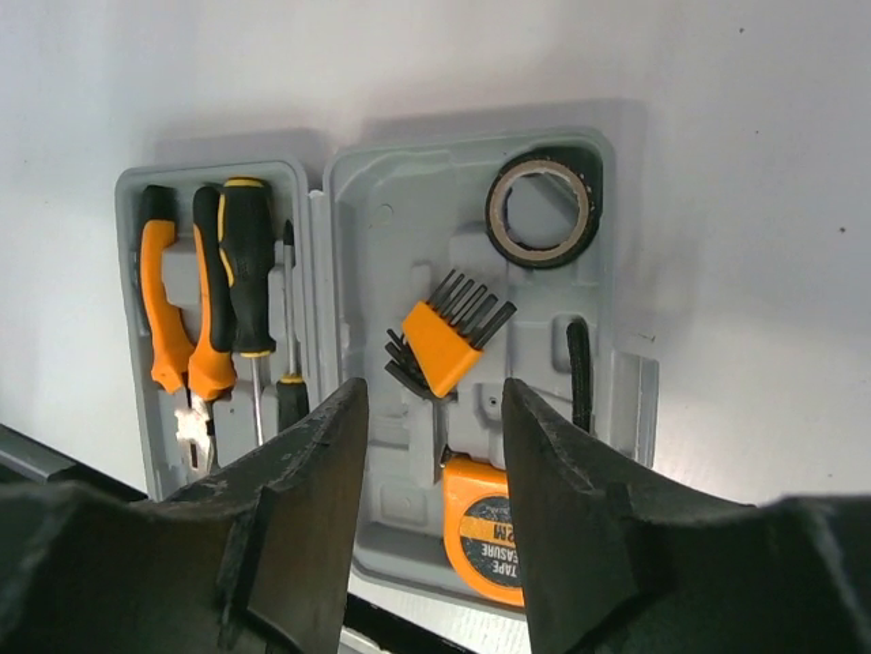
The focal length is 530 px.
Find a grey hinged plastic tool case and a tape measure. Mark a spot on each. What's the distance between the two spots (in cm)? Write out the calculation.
Grey hinged plastic tool case: pixel (395, 221), depth ≈ 23.3 cm
Tape measure: pixel (479, 530), depth ≈ 22.3 cm
Offset across the image ≈ 13.7 cm
Depth offset = 23.3 − 22.3 = 1.0 cm
Straight-line distance = √(offset across the image² + depth offset²) = √(13.7² + 1.0²) = 13.7 cm
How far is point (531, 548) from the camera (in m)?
0.10
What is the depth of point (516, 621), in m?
0.26
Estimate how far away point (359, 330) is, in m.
0.24
